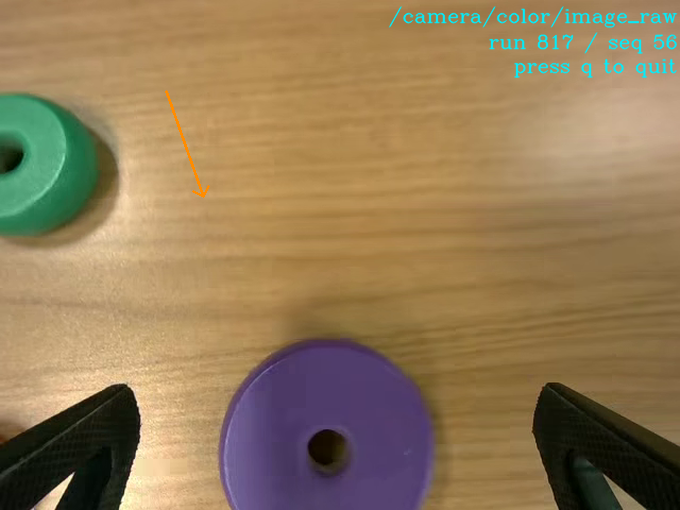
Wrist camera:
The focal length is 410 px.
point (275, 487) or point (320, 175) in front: point (275, 487)
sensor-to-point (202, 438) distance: 16.1 centimeters
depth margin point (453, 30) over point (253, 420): 5.9 centimeters
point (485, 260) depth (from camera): 18.0 centimeters
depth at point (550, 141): 19.3 centimeters
